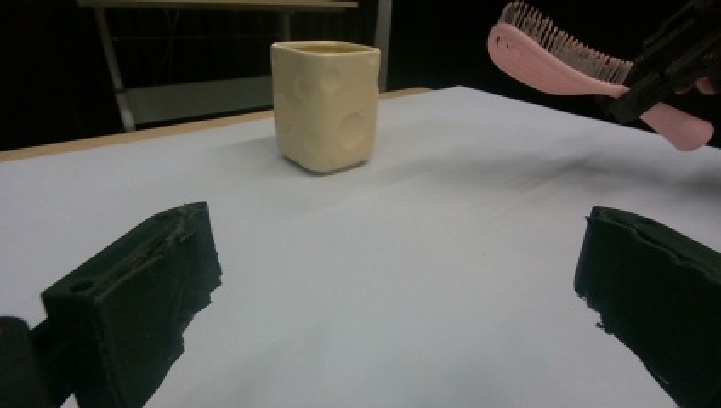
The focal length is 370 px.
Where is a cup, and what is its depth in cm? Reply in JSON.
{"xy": [323, 70], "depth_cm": 30.2}
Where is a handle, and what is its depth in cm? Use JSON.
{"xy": [687, 131], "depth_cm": 32.6}
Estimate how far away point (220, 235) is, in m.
0.262
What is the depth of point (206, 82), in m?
1.676
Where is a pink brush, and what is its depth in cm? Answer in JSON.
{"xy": [534, 51], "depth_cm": 30.6}
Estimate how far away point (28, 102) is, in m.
1.369
